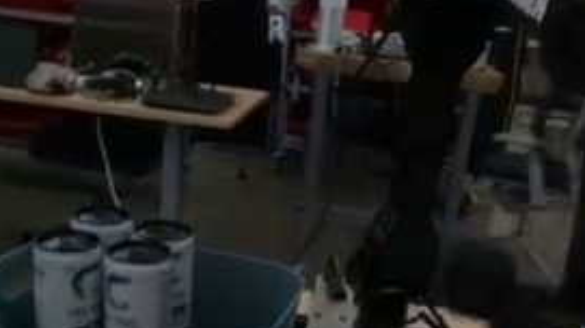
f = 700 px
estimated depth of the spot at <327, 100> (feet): 10.1
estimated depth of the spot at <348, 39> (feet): 9.4
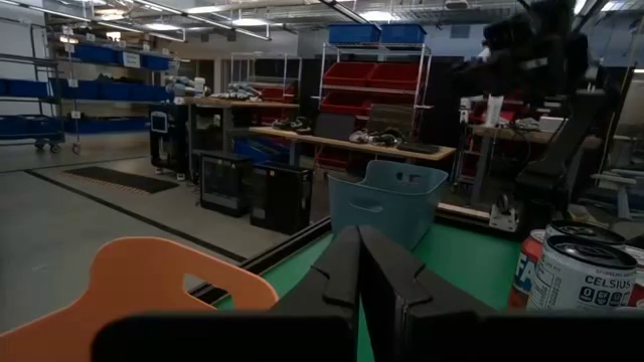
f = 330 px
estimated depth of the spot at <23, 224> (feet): 7.9
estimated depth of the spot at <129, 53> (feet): 14.4
